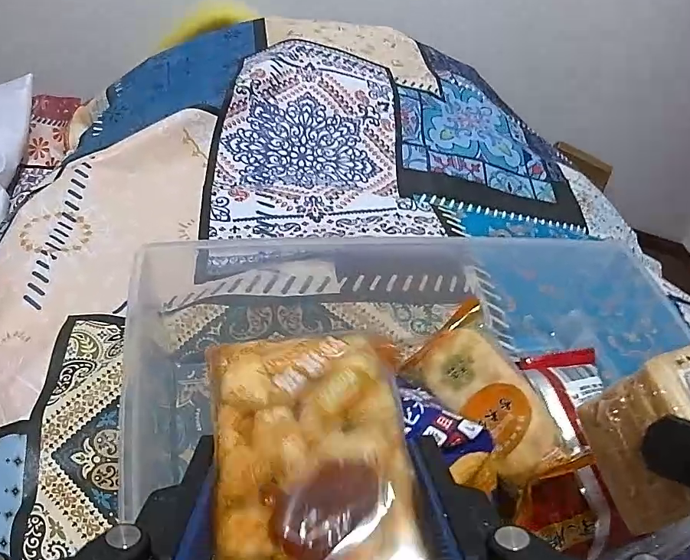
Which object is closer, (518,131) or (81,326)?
(81,326)

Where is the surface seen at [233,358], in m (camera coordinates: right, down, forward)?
(-0.028, 0.020, 0.116)

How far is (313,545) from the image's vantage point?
0.083 metres

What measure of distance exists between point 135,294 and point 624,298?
244mm

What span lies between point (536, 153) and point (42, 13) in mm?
1321

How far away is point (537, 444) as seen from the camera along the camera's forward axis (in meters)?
0.165

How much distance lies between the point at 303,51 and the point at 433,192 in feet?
0.656

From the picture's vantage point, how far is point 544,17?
1.175 m

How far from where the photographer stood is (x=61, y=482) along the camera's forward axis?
0.164 m

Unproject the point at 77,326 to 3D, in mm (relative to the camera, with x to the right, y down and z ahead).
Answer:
(-147, 23, 228)

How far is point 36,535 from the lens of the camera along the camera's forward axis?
141mm

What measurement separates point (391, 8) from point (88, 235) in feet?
3.862

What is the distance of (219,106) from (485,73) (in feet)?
3.850

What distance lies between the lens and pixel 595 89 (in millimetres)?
1339

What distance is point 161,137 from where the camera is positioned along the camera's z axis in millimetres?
352

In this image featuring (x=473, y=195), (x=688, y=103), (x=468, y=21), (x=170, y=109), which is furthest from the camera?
(x=688, y=103)

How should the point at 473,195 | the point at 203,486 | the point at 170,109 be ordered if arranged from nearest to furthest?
the point at 203,486 < the point at 170,109 < the point at 473,195

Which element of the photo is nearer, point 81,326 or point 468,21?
point 81,326

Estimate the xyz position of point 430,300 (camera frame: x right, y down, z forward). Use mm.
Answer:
(50, 11, 274)

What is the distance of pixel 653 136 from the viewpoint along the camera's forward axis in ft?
4.800

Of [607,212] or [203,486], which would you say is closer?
[203,486]

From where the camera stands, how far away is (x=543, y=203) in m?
0.476

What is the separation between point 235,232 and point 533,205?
32.1 centimetres
